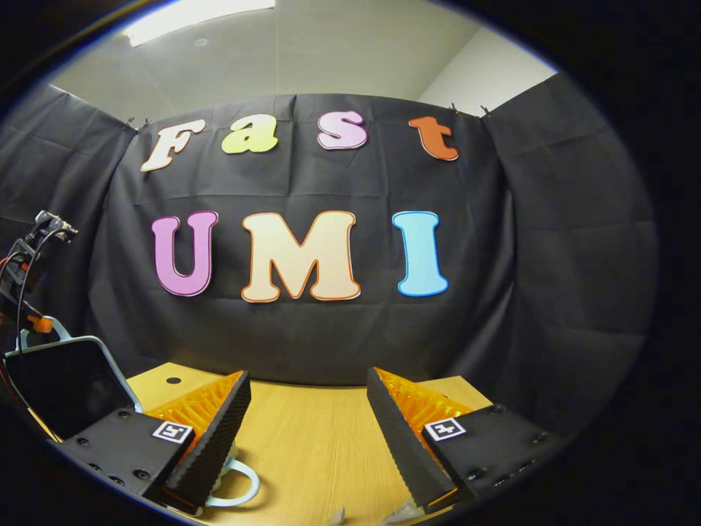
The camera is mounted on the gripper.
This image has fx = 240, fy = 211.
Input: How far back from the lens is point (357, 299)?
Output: 0.697 meters
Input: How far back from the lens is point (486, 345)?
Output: 0.789 meters
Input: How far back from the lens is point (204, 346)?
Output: 0.633 meters
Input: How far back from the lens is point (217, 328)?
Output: 0.636 meters
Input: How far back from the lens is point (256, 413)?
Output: 0.473 meters
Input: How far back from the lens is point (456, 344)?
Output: 0.756 meters
